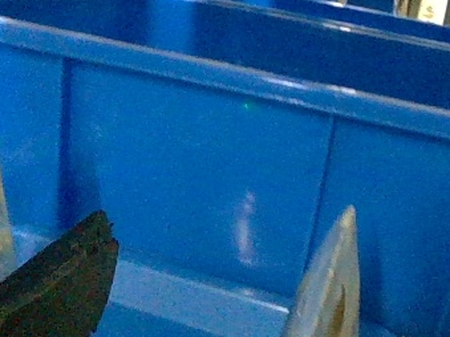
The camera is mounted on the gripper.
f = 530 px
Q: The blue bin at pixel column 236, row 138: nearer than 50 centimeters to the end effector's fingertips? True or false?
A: true
